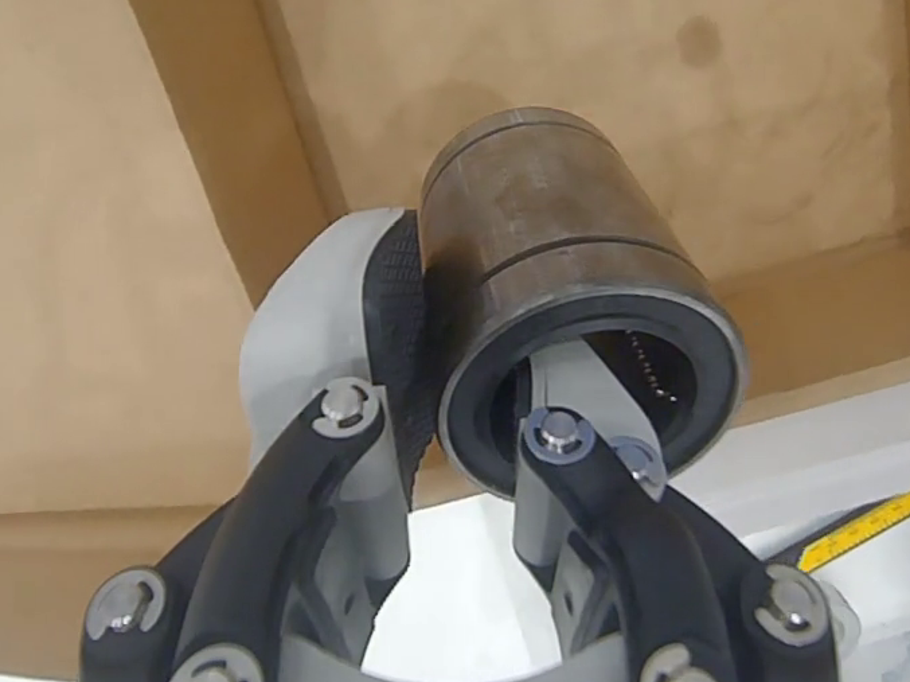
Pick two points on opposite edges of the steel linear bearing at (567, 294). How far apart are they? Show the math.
True span: about 5.1 cm
Edges: (425, 318), (701, 272)
Span in the image = sqrt((701 - 425)^2 + (318 - 272)^2) = 280 px
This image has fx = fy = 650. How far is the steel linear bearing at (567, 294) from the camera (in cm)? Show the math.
Depth = focal length * true span / span in the image = 650 * 5.1 / 280 = 11.8 cm
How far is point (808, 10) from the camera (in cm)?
20.5
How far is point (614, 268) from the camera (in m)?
0.108
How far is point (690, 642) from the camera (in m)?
0.064
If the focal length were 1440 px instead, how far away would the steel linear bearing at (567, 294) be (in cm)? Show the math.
Depth = focal length * true span / span in the image = 1440 * 5.1 / 280 = 26.2 cm
